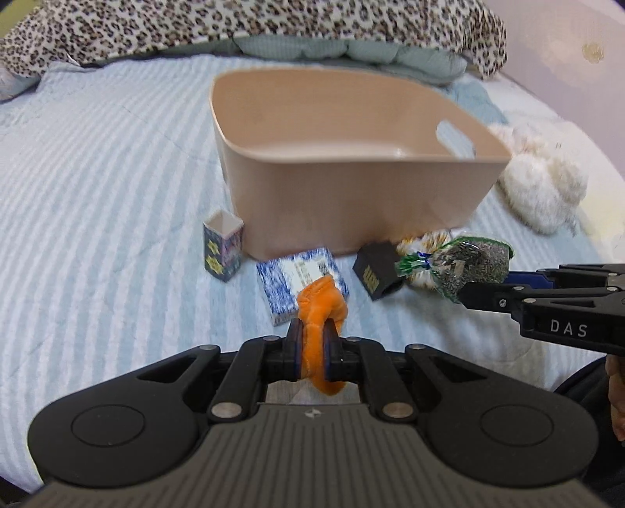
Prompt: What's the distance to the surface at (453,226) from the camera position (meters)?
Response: Depth: 0.30 m.

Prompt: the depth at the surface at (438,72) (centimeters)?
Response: Around 69 cm.

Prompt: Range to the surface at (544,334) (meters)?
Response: The surface at (544,334) sits about 0.11 m away.

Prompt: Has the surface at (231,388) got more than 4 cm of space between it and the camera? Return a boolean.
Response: True

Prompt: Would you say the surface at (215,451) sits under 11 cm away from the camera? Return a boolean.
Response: True

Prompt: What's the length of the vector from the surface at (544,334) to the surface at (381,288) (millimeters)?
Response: roughly 140 mm

